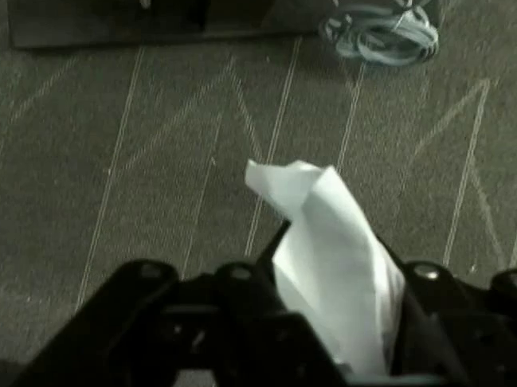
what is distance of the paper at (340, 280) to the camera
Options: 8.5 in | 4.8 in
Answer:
4.8 in
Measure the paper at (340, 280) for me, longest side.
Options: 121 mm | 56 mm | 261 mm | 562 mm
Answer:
56 mm
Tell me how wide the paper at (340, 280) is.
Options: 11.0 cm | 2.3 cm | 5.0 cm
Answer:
2.3 cm
